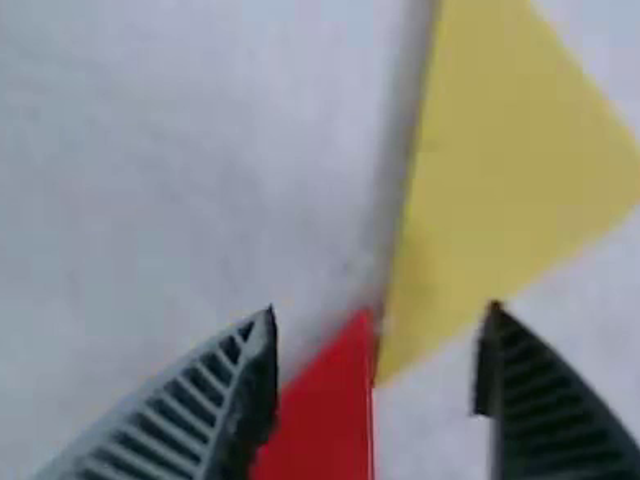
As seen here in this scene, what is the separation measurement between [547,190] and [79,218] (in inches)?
3.54

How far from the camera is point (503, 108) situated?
13.4 cm

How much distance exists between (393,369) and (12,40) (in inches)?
3.89

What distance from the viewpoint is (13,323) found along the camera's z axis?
0.148m

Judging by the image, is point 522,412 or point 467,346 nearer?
point 522,412

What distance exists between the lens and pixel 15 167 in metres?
0.147

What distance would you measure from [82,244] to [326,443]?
0.061m

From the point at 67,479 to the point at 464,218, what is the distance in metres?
0.079

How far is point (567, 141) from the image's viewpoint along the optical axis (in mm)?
133

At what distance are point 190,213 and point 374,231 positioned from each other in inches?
1.43

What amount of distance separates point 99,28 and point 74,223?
0.128 ft

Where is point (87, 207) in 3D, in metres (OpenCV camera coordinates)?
(-0.046, -0.007, 0.147)

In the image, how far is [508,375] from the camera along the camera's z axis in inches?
4.23

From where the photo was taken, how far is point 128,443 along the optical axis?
0.093 metres

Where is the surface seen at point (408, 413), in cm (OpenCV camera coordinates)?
(1.7, 3.3, 14.4)

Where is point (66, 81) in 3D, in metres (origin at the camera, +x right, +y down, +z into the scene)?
(-0.050, -0.032, 0.146)

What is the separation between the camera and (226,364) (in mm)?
105

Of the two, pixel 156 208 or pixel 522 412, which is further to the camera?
pixel 156 208

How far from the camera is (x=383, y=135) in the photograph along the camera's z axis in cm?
14.3

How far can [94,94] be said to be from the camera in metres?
0.146
